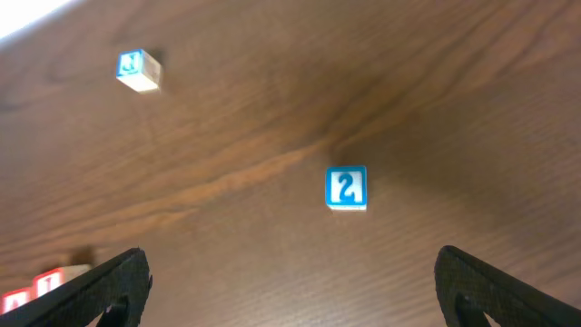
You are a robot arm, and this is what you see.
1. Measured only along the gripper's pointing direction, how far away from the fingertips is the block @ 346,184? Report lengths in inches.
~4.7 in
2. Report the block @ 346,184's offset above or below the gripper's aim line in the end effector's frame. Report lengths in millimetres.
Down 34 mm
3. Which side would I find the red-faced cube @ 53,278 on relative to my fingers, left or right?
Left
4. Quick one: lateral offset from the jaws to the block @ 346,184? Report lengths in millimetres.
Right 42 mm
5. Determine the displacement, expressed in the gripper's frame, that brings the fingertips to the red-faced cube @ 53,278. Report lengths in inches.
Left 8.3 in; down 5.2 in; forward 4.7 in
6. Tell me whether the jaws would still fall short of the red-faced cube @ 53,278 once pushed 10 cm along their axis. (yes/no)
Yes
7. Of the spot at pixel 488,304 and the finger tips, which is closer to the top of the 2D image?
The finger tips
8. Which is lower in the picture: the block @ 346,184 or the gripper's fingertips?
The gripper's fingertips
